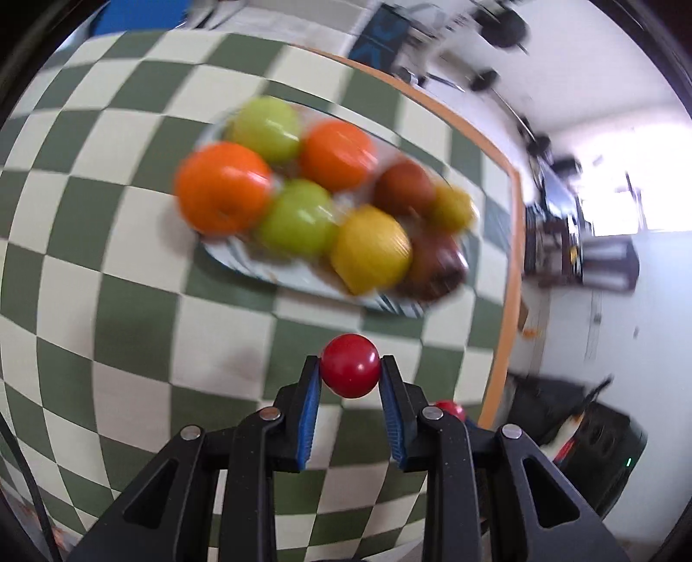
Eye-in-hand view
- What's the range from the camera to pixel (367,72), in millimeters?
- Around 257 millimeters.
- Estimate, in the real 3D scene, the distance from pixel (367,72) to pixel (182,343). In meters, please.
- approx 0.374 meters
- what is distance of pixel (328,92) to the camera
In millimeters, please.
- The depth is 234 millimeters.
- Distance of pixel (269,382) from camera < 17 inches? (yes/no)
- yes
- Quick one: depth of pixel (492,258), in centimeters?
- 34.9 centimeters, roughly.
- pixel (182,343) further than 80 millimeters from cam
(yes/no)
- yes
